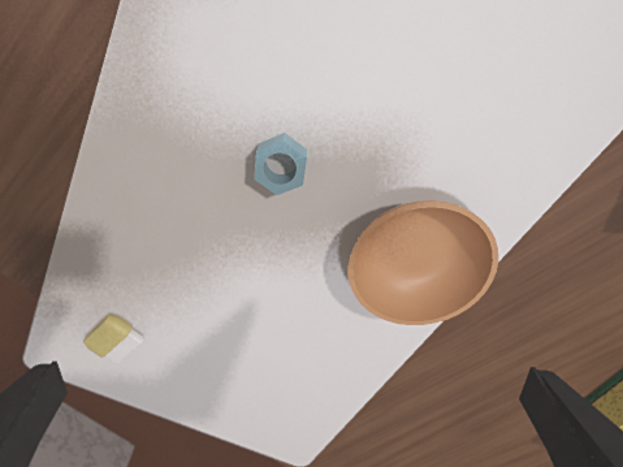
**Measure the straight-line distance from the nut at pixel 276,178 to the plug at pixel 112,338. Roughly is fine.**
Just about 6 in.

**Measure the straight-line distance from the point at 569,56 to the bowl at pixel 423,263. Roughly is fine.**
Just about 5 in.

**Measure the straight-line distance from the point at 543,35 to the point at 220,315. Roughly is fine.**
Just about 9 in.

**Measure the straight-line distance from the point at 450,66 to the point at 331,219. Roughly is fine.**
Just about 4 in.

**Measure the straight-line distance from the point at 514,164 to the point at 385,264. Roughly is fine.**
Just about 3 in.

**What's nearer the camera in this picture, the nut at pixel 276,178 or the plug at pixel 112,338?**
Closer: the nut

